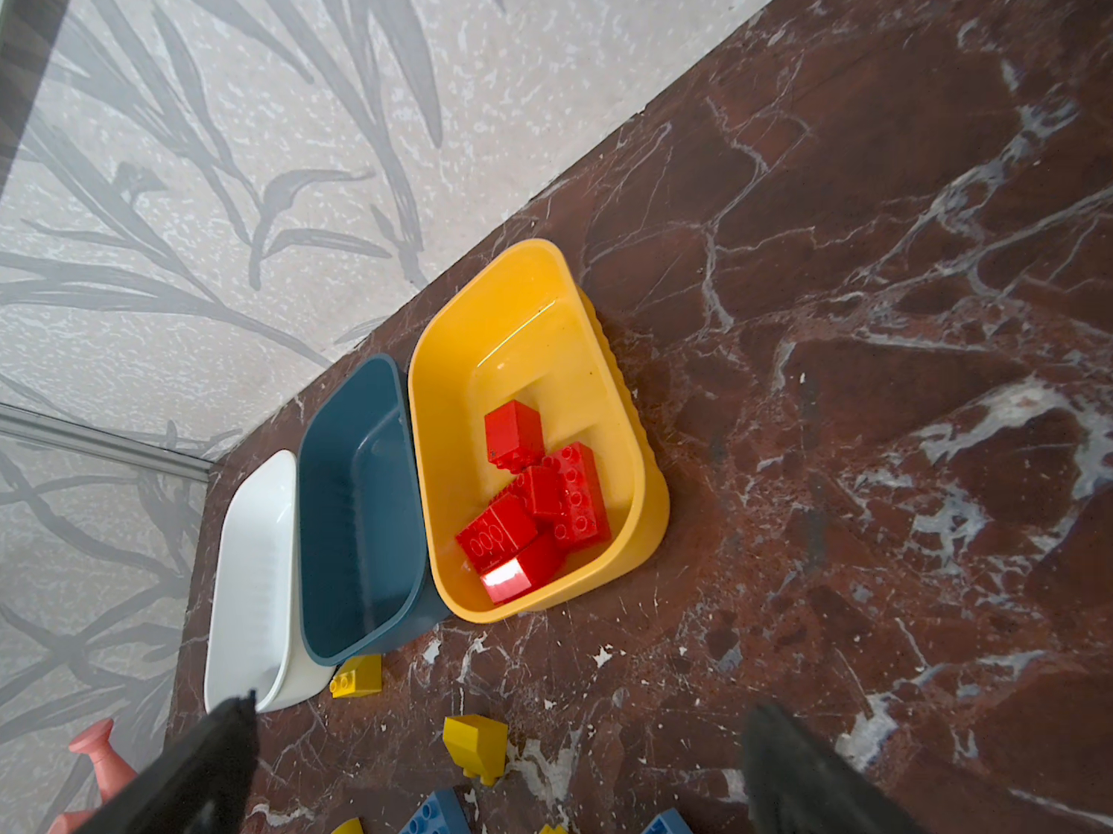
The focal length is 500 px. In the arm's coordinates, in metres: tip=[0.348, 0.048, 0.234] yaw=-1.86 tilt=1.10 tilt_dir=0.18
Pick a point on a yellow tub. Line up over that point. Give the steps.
Yellow tub: at (530, 309)
Spot straight below the gripper: (791, 704)
Gap right in the image ≈ -0.128 m
Gap up in the image ≈ 0.283 m
Image right, in the arm's axes = (cos(yaw), sin(yaw)) = (cos(-1.86), sin(-1.86)) = (-0.285, -0.958)
Image up, in the arm's axes = (-sin(yaw), cos(yaw)) = (0.958, -0.285)
Move = gap right × image right + gap up × image up = -0.128 × (-0.285, -0.958) + 0.283 × (0.958, -0.285) = (0.308, 0.042) m
New position = tip + move = (0.348, 0.048) + (0.308, 0.042) = (0.656, 0.090) m
Distance to move = √(0.308² + 0.042²) = 0.311 m
Lined up already (within 0.02 m)? 0.311 ≥ 0.02, so no
